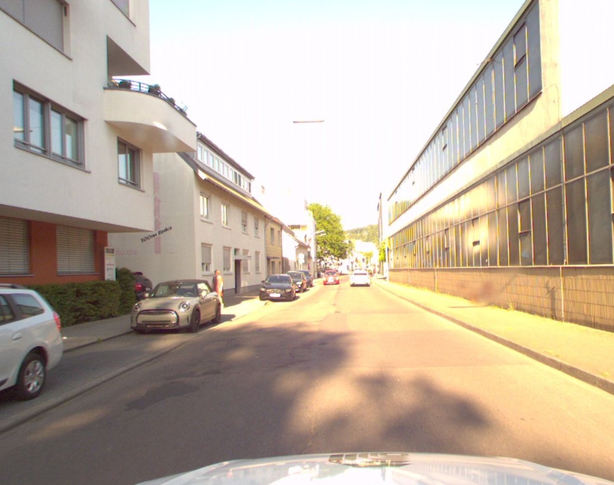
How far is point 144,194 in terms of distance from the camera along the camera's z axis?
19.0 m

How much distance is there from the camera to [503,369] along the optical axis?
279 inches

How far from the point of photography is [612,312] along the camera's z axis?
894cm

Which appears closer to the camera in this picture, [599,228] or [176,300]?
[599,228]

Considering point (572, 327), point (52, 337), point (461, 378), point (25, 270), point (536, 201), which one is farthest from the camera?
point (25, 270)

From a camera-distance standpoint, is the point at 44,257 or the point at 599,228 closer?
the point at 599,228

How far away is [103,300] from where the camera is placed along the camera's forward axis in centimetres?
1721

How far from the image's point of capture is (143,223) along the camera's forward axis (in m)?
18.9

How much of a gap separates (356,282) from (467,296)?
2330cm

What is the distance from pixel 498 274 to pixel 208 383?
11.6 meters

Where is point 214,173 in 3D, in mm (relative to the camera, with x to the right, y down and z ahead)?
(-5201, -3948, 29789)

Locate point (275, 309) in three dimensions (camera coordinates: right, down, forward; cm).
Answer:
(-125, 291, 2163)

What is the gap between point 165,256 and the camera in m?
24.8

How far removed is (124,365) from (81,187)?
7181 mm

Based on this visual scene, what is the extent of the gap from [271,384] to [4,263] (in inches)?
416

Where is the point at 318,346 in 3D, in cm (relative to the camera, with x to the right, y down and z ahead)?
(29, 211, 1001)

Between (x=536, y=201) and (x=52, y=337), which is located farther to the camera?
(x=536, y=201)

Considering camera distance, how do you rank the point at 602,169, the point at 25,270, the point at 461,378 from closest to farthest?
1. the point at 461,378
2. the point at 602,169
3. the point at 25,270

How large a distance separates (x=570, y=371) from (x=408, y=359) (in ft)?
8.42

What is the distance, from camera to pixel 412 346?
9489 millimetres

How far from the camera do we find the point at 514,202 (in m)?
14.2

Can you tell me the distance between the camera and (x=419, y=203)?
103ft

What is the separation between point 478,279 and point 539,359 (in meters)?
10.8
